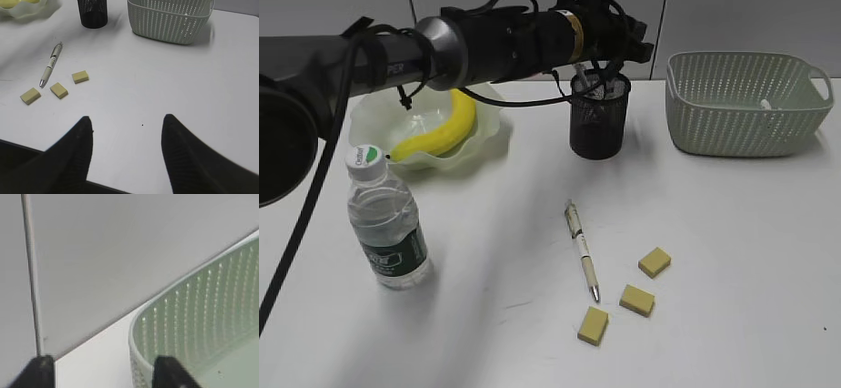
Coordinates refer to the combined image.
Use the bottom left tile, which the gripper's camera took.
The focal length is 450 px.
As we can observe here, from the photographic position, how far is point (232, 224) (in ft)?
2.054

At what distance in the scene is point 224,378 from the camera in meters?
0.439

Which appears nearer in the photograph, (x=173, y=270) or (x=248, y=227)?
(x=173, y=270)

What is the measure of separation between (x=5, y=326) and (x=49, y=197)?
120 mm

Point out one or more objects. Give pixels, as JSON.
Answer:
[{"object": "basket", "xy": [212, 311]}]

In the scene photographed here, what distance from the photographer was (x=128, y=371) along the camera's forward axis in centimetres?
45.0

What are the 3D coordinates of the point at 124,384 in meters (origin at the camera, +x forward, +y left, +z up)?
(0.436, 0.005, -0.090)

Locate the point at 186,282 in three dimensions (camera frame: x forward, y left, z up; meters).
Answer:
(0.411, -0.051, 0.008)

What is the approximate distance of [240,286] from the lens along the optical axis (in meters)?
0.470

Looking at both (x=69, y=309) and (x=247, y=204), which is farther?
(x=247, y=204)

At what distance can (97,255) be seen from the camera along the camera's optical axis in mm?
437

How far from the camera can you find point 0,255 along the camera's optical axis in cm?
34.8

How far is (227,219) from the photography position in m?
0.608

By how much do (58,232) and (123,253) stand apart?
0.103 metres

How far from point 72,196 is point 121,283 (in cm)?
14.2

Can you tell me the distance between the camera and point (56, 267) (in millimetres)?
399

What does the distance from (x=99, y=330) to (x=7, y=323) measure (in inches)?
5.21

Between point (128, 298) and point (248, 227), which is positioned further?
point (248, 227)
